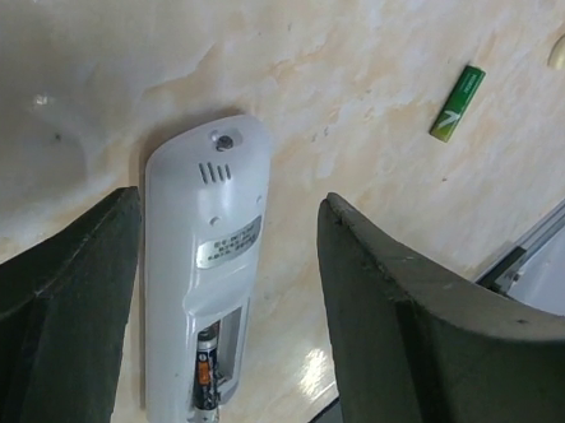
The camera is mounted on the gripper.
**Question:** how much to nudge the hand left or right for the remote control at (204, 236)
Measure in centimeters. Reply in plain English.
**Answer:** Best guess: 0.6 cm left.

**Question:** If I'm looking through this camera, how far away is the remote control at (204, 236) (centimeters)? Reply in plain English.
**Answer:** I'd estimate 17.1 cm.

